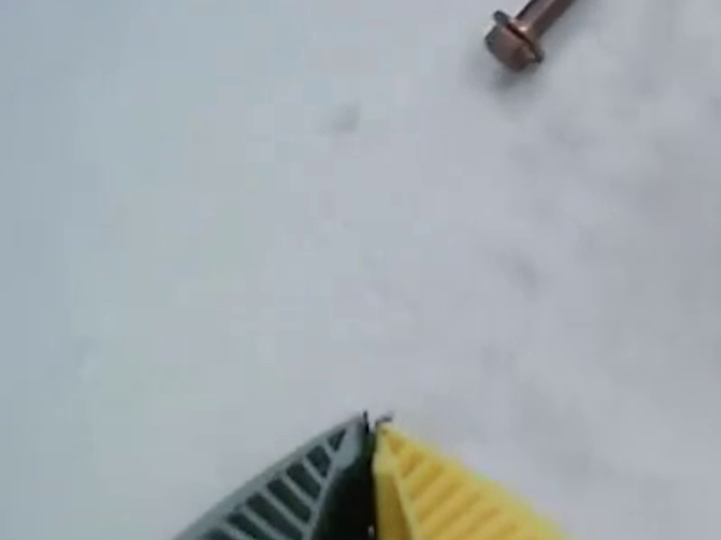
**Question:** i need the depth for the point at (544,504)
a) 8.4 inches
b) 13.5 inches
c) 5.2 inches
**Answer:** a)

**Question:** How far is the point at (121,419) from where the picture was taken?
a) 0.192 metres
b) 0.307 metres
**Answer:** b)

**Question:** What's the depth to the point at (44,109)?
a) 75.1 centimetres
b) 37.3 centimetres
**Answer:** b)

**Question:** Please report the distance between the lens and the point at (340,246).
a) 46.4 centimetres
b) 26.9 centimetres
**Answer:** b)

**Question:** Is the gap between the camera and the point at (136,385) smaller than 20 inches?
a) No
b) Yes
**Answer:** b)

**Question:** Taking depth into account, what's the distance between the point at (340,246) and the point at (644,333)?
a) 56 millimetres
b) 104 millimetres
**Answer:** b)

